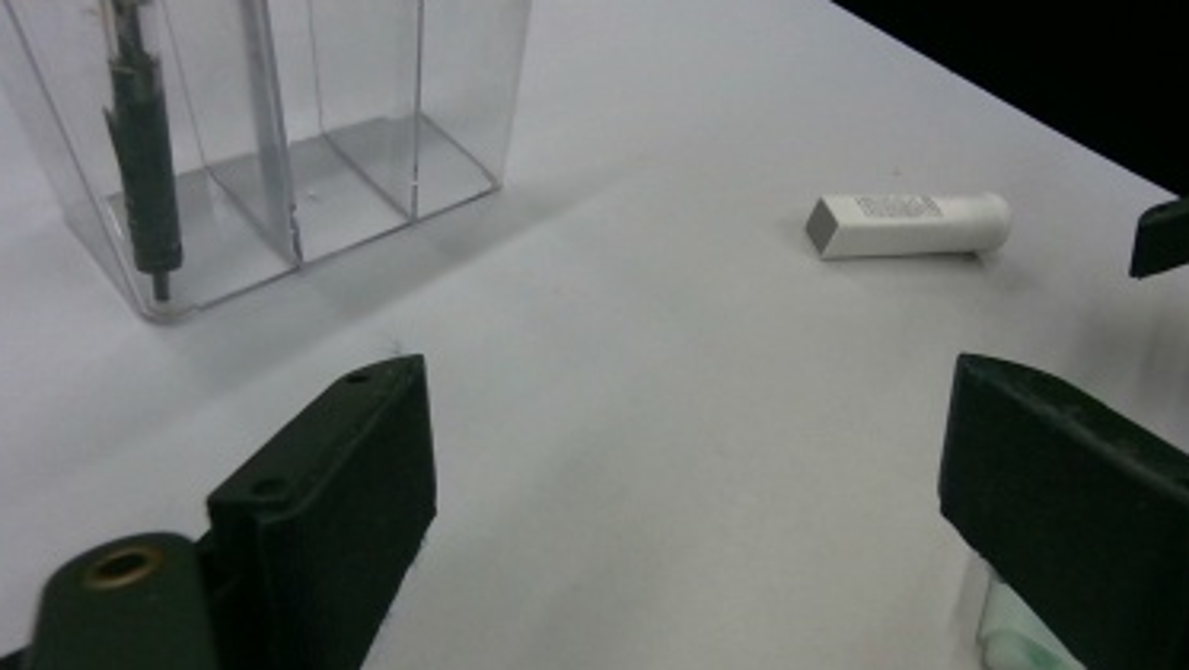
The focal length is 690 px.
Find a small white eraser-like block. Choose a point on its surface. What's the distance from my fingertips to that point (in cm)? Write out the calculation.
Where the fingertips would meet: pixel (693, 391), depth ~ 11.4 cm
Small white eraser-like block: pixel (903, 224), depth ~ 28.1 cm
Ahead = object depth - fingertip depth = 28.1 - 11.4 = 16.7 cm
Right of the fingertips ~ 10.0 cm
Down from the fingertips ~ -5.6 cm
Straight-line distance = sqrt(ahead**2 + right**2 + down**2) = sqrt(16.7**2 + 10.0**2 + (-5.6)**2) = 20.3 cm
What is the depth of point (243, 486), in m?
0.064
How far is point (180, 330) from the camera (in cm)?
19.1
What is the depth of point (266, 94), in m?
0.165
